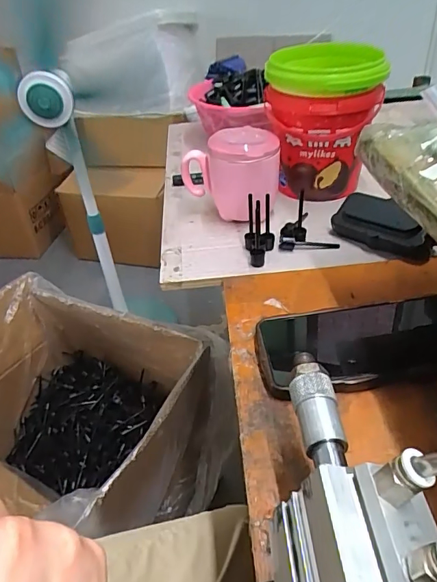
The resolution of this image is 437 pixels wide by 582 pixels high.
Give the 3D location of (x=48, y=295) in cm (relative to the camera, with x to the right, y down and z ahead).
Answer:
(-34.8, 0.9, 90.4)

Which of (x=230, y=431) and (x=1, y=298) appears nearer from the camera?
(x=230, y=431)

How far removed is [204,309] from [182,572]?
3.596 feet

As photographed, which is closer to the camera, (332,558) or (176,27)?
(332,558)

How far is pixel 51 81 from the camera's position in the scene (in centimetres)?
86.7

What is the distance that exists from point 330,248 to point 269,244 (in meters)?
0.07

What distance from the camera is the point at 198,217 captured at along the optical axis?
0.55 m

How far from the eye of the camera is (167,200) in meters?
0.61

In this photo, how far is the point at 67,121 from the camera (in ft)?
3.06

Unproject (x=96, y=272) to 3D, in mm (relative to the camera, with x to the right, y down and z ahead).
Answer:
(-493, -76, 1796)

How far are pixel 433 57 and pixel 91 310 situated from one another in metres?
1.56

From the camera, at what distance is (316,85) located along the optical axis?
447 mm

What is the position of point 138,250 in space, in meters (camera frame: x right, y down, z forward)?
(-0.309, -0.158, 1.716)

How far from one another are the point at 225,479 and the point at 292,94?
0.57 meters

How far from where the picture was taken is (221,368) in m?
0.74

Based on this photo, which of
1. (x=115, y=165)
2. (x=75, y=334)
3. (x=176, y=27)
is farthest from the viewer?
(x=115, y=165)

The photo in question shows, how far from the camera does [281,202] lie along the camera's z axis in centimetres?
54.4

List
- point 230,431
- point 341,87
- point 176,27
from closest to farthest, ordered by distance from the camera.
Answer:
1. point 341,87
2. point 230,431
3. point 176,27

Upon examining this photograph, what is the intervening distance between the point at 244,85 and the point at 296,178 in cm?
20.1

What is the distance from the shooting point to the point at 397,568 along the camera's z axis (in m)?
0.15

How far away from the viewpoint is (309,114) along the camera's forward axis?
484 mm

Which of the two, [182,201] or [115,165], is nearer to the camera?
[182,201]

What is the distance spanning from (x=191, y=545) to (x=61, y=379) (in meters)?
0.71
